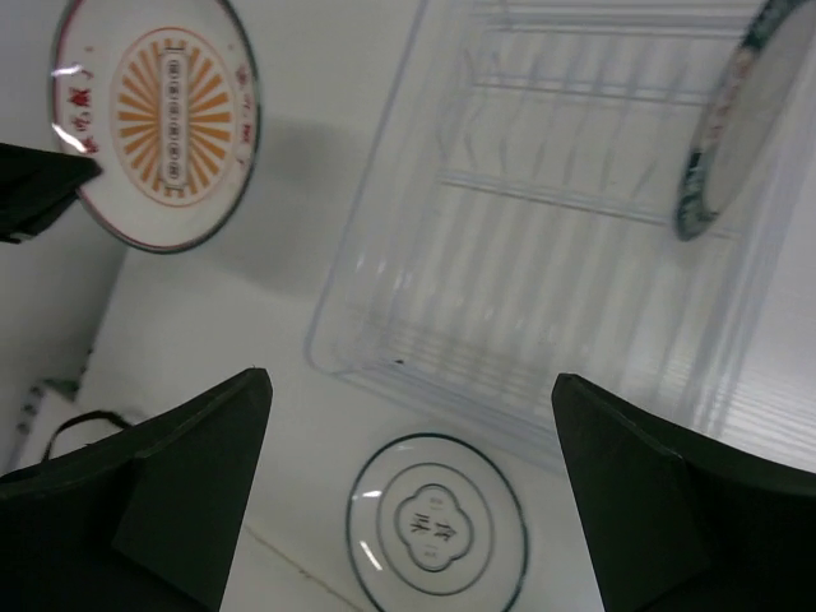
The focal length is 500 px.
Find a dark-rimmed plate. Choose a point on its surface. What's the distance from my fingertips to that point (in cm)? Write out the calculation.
Where the fingertips would meet: pixel (407, 385), depth: about 14.9 cm
Dark-rimmed plate: pixel (733, 128), depth: about 41.2 cm
Forward = object depth - fingertip depth = 41.2 - 14.9 = 26.3 cm
Right of the fingertips: about 26.6 cm
Down from the fingertips: about -17.4 cm
Total distance = sqrt(forward^2 + right^2 + down^2) = sqrt(26.3^2 + 26.6^2 + (-17.4)^2) = 41.3 cm
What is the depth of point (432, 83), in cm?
55.2
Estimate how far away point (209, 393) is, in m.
0.121
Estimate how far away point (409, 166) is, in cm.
54.7
